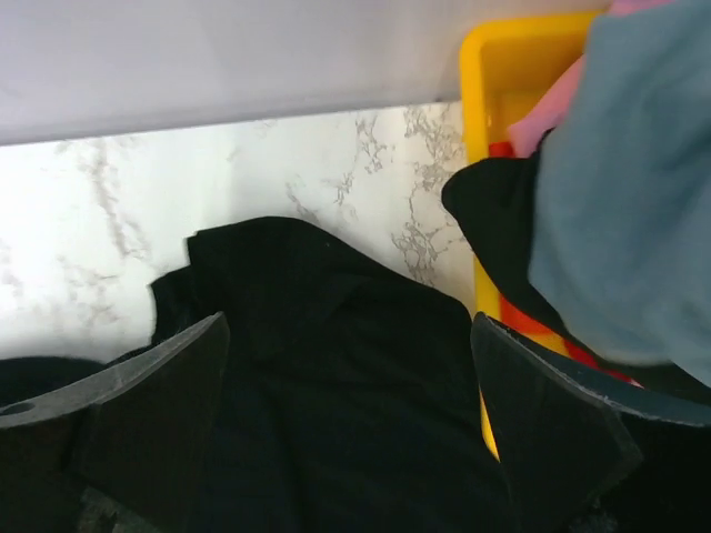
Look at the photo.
Input: Please report the distance between the lens and the spot at (561, 151). [metres]
Output: 0.191 m
Input: Please compute the straight-line distance between the spot at (561, 151) and the spot at (634, 489). [metres]
Output: 0.161 m
Input: depth from camera for the spot at (634, 489)
[metres]
Output: 0.064 m
Input: Tell me which of the spot at (698, 158) and the spot at (237, 343) sits nearer to the lens.
Output: The spot at (698, 158)
Input: The spot at (230, 217): more than 0.7 m from the lens or not?
Output: No
Input: How far back from the lens is the spot at (483, 69)? [metres]
Output: 0.270 m
Input: Depth to the spot at (213, 23), please. [metres]
Output: 0.241 m
